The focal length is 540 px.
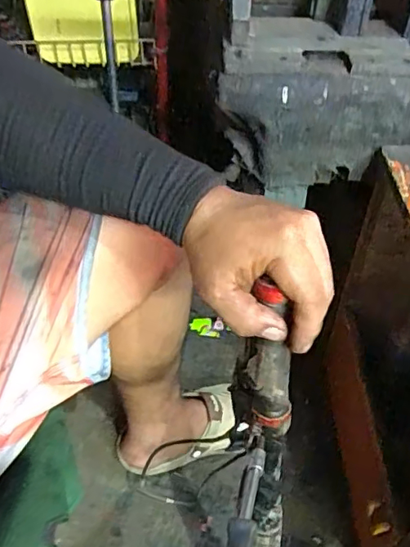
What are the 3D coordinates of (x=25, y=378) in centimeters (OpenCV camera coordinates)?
(-15.5, 9.2, 47.0)

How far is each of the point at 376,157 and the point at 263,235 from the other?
434 millimetres

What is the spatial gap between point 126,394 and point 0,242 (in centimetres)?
31.0

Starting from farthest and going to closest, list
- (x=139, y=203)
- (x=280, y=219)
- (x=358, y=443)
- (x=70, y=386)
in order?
(x=358, y=443), (x=70, y=386), (x=139, y=203), (x=280, y=219)

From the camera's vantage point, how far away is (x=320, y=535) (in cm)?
80.8

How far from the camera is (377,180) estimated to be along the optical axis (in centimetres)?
74.0

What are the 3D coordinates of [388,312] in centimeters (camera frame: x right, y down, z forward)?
(30.4, 6.5, 86.7)

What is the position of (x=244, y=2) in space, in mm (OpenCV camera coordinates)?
(48, -319, 654)

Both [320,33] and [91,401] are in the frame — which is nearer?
[320,33]

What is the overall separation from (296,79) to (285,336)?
41.1 centimetres

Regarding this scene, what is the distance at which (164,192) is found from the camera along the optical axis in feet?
1.361

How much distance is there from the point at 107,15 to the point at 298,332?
55.6 centimetres

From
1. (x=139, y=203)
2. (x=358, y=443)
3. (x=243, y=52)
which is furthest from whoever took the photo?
(x=358, y=443)

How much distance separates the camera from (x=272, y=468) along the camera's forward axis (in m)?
0.468

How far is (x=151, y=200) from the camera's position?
16.68 inches

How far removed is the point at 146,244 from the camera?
1.724 ft

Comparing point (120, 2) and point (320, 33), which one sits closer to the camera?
point (320, 33)

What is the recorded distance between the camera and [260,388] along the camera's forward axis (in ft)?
1.386

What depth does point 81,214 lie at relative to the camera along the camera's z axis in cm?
50.0

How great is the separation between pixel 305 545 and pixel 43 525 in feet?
1.495

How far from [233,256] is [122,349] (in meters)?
0.317

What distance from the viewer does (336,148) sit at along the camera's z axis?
0.727 m

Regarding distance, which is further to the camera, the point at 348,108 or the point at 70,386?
the point at 348,108
